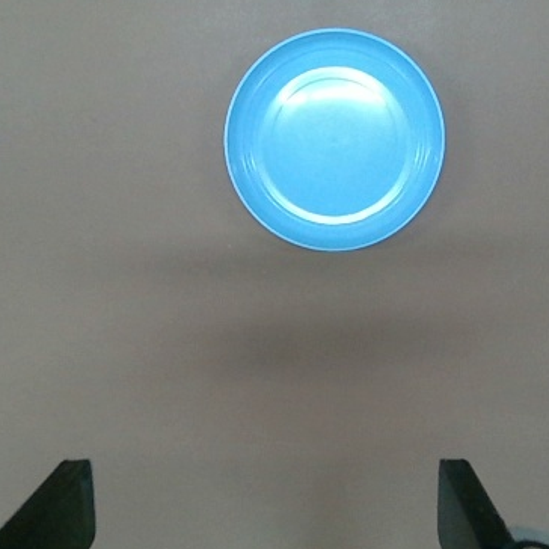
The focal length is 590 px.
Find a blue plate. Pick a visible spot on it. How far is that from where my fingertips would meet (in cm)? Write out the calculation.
Where the fingertips would meet: at (268, 471), depth ≈ 16.4 cm
Blue plate: at (335, 122), depth ≈ 53.8 cm
Ahead = object depth − fingertip depth = 53.8 − 16.4 = 37.4 cm
Right of the fingertips ≈ 3.9 cm
Down from the fingertips ≈ -18.0 cm
Total distance = √(ahead² + right² + down²) = √(37.4² + 3.9² + (-18.0)²) = 41.7 cm
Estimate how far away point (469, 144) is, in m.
0.54
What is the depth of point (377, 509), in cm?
62.2
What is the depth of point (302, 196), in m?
0.55
